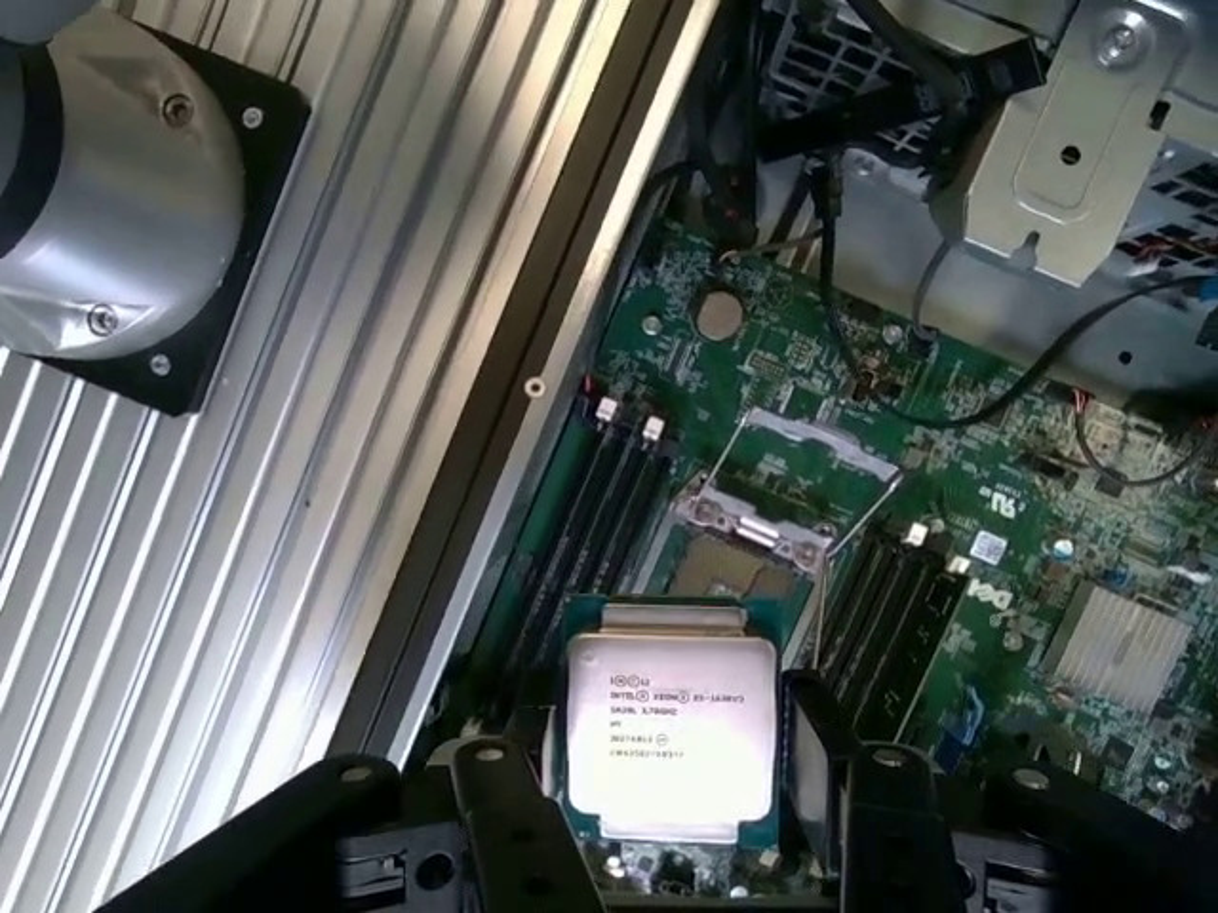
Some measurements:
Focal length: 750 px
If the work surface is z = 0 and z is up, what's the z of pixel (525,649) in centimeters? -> Approximately 2 cm.
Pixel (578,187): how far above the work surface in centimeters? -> Approximately 17 cm.
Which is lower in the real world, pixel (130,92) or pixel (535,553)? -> Pixel (535,553).
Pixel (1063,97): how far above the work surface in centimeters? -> Approximately 10 cm.
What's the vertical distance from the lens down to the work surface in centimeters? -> Approximately 34 cm.
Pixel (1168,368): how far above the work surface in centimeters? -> Approximately 0 cm.
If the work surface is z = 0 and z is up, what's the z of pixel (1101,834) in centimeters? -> Approximately 25 cm.
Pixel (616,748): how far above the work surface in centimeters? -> Approximately 20 cm.
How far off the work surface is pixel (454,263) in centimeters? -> Approximately 0 cm.
